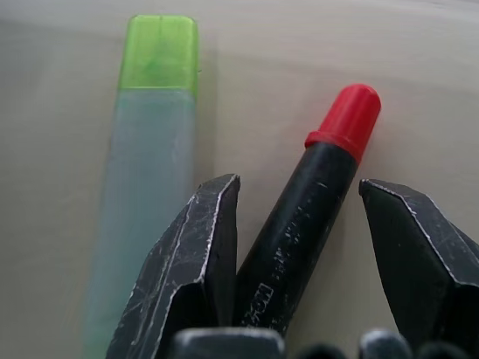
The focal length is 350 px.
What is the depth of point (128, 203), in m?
0.097
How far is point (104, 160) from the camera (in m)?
0.115
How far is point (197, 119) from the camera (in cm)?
12.4
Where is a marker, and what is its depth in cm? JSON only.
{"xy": [277, 267], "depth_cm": 9.4}
